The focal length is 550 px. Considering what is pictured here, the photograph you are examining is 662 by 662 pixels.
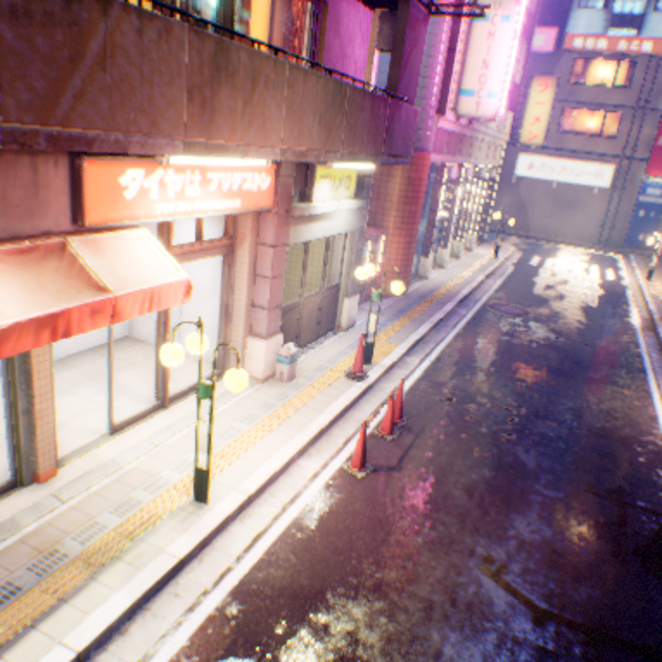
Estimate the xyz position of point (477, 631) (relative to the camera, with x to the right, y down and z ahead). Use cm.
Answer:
(159, 324, 589)

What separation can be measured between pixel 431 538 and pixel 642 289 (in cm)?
2170

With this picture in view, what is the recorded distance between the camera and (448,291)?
19598 millimetres

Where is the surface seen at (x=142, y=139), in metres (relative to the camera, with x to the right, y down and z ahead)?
(-1.77, -1.81, 5.27)

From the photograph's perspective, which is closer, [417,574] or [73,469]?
[417,574]

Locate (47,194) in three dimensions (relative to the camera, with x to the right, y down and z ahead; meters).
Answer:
(-2.89, -1.39, 5.72)

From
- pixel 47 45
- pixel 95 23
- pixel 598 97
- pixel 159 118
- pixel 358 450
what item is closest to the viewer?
pixel 47 45

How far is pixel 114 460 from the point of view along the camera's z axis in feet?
25.2

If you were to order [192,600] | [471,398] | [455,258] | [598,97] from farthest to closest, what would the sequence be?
[598,97] > [455,258] > [471,398] > [192,600]

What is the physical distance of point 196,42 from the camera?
219 inches

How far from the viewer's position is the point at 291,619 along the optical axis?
5.78 meters

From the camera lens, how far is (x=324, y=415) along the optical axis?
9680 mm

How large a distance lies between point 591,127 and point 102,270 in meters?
38.5

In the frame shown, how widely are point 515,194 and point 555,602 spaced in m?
36.4

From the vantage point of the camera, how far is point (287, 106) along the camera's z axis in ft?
24.3

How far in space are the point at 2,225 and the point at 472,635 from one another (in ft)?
20.7

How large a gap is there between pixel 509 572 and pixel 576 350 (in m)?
10.3

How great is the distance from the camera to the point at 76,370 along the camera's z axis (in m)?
10.2

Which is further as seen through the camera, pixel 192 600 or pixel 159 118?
pixel 192 600

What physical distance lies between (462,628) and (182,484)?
387 centimetres

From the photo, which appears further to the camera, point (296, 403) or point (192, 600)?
point (296, 403)

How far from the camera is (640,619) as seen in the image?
6.30 meters

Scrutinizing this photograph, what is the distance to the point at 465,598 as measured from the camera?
6310mm
